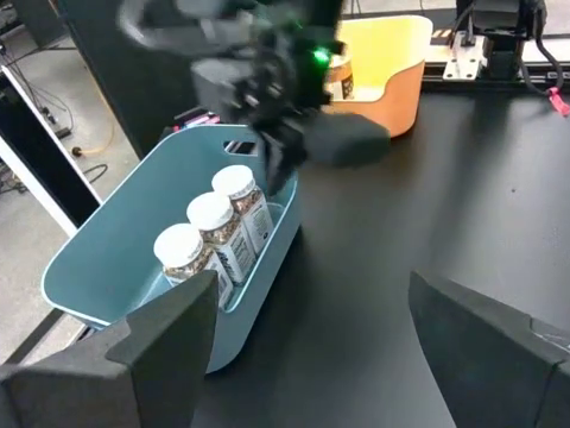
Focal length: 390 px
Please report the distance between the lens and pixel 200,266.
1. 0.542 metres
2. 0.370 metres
2.

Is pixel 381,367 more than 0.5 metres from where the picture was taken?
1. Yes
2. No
2.

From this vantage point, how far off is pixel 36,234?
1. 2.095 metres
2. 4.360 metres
1.

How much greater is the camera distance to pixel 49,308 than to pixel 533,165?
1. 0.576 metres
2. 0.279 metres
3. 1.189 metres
3.

